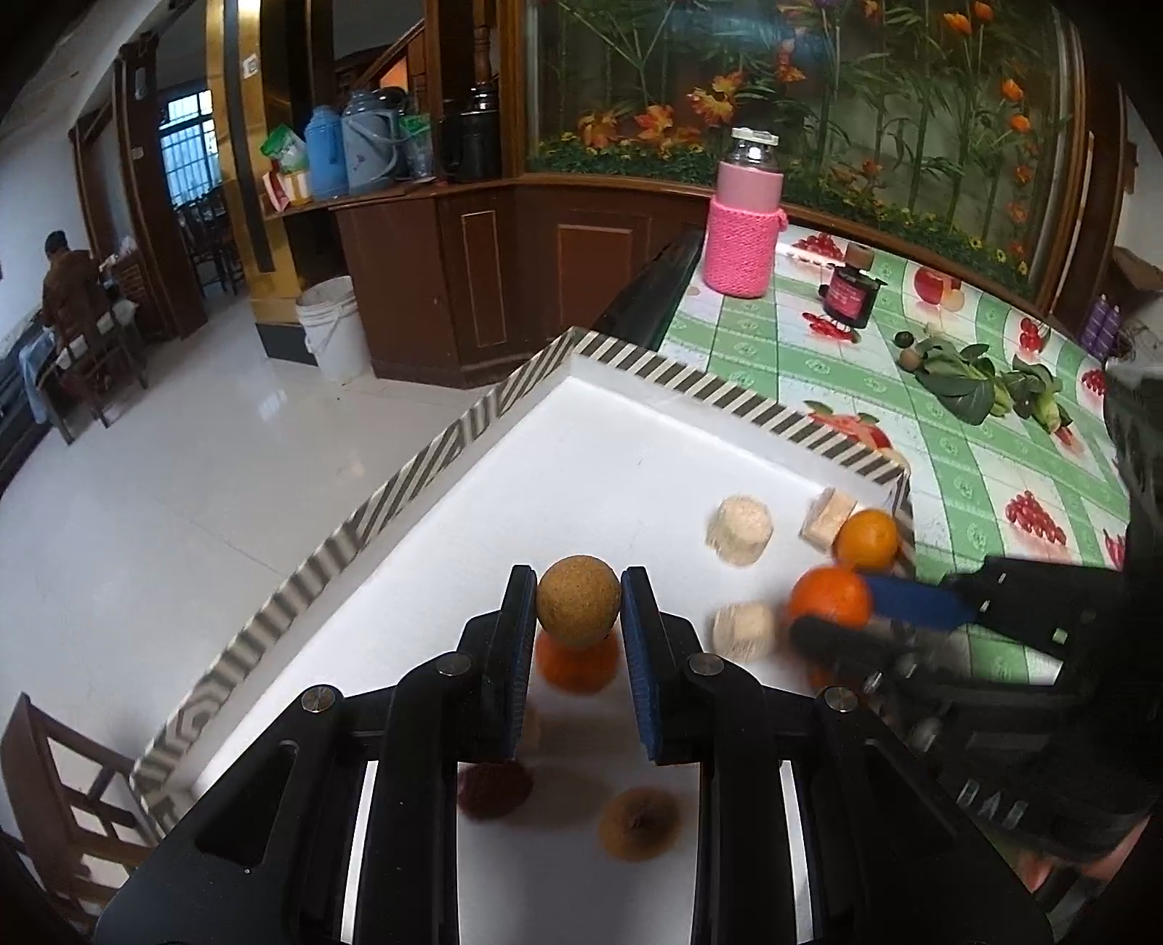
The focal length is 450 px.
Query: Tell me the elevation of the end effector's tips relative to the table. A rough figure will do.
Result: ~50 millimetres
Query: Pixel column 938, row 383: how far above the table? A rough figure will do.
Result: ~16 millimetres
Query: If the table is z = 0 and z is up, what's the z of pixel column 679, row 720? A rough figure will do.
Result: ~90 millimetres
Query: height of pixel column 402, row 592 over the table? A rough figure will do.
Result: ~0 millimetres
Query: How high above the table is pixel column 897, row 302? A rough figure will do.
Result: ~20 millimetres
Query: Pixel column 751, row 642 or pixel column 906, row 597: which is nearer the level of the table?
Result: Pixel column 751, row 642
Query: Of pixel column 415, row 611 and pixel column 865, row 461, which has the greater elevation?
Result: Pixel column 865, row 461
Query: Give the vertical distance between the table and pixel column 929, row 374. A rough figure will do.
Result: ~16 millimetres
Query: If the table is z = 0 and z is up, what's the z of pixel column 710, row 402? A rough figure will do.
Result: ~19 millimetres
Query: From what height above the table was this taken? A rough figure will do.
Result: ~170 millimetres
